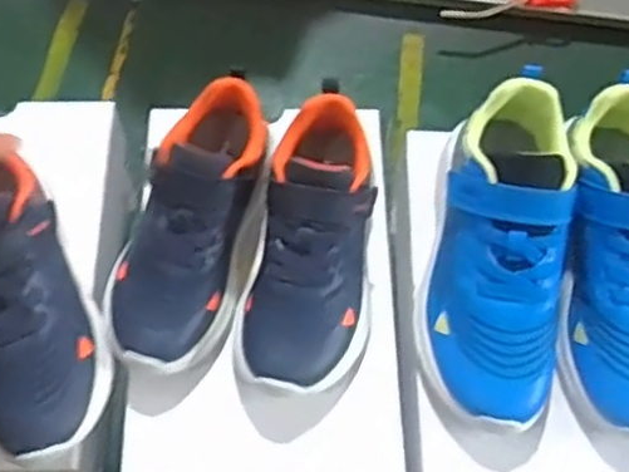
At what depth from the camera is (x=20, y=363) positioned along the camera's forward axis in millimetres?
494

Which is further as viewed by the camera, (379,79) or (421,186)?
(379,79)

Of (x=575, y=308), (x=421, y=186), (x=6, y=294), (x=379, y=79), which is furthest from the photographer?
(x=379, y=79)

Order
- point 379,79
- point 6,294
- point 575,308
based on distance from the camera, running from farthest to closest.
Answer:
point 379,79 → point 575,308 → point 6,294

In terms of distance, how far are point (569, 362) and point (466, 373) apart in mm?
77

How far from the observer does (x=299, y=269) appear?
52.2cm

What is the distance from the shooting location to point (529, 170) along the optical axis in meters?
0.525

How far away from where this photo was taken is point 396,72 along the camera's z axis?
32.64 inches

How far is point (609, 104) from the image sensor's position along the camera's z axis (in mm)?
579

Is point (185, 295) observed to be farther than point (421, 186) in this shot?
No

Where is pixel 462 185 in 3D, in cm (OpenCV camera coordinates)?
(9.8, -3.4, 54.6)

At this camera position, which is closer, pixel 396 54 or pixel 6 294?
pixel 6 294

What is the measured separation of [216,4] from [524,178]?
18.61 inches

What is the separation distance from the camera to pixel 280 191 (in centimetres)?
52.9

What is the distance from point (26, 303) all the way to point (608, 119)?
0.413 m

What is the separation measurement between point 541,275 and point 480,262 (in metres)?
0.039

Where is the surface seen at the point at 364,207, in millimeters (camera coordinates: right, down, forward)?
(33, -18, 534)

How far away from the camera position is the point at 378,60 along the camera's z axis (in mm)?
835

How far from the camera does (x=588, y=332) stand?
0.547m

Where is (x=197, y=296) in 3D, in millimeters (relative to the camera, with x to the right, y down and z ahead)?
(-76, 40, 529)

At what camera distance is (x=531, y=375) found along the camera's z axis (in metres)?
0.528

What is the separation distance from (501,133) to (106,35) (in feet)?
1.411

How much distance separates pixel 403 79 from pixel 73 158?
0.356 m
